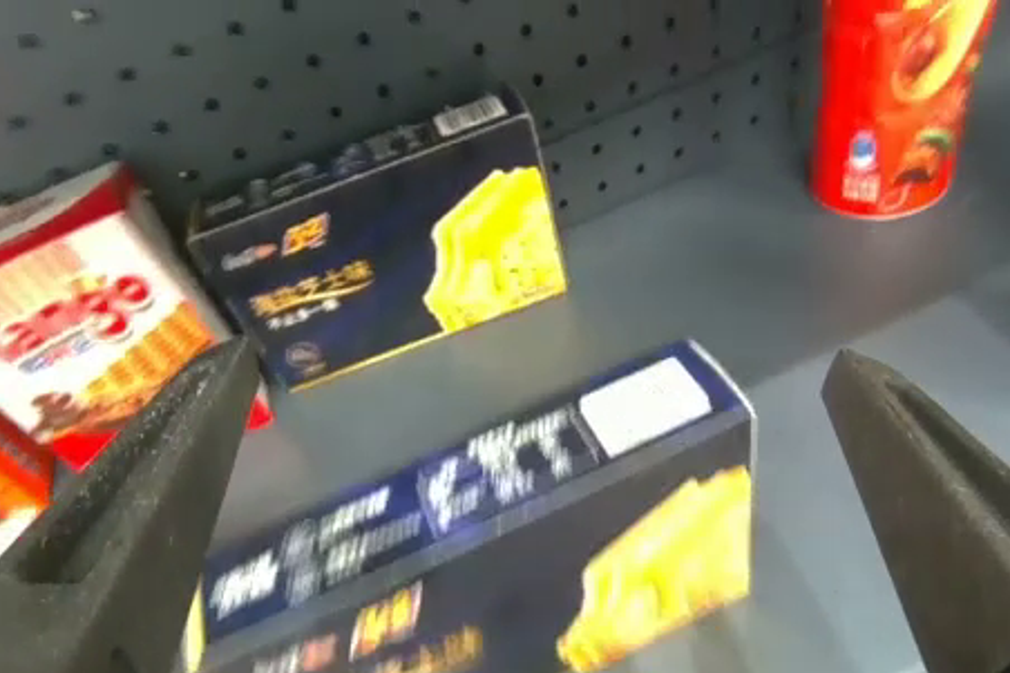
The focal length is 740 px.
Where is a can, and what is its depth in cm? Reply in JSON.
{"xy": [901, 45], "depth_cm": 31.0}
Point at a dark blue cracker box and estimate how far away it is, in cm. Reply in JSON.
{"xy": [499, 569], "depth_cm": 20.1}
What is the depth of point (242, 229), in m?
0.325
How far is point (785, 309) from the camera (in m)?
0.355
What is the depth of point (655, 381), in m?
0.210
